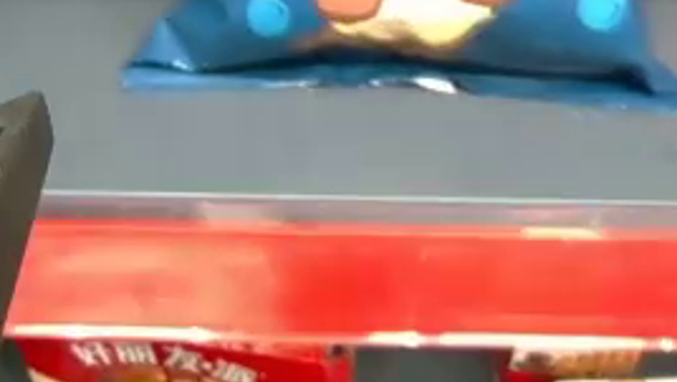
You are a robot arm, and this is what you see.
pixel of the red-edged shelf	column 269, row 271
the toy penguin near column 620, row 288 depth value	Not in frame
